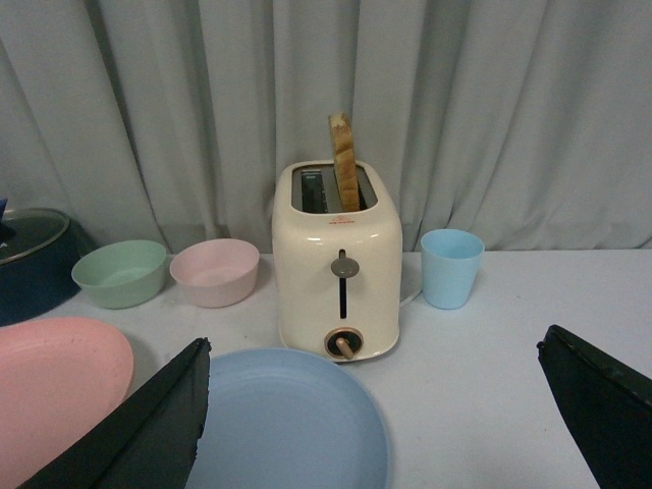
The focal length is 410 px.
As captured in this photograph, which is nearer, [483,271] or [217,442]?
[217,442]

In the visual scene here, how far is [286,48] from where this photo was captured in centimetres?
44.2

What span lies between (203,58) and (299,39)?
11.8 cm

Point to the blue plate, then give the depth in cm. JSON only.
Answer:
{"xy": [280, 424], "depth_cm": 37.3}

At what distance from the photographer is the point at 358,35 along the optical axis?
0.44 m

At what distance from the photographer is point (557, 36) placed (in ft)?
1.49

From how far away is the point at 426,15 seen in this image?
1.475ft

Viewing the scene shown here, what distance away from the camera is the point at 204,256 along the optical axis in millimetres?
587

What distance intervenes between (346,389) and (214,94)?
364mm

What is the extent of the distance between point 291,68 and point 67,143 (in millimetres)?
306

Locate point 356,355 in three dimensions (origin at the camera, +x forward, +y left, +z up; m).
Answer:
(0.427, -0.031, -0.111)

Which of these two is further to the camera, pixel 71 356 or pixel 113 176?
pixel 113 176

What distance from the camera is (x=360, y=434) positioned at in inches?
14.02

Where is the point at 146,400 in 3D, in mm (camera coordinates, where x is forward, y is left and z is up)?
(79, 35, -30)

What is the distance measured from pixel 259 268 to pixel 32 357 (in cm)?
29.4

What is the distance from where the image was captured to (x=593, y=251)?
63.6 cm

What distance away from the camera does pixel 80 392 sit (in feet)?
1.33

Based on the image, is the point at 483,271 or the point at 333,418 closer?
the point at 333,418
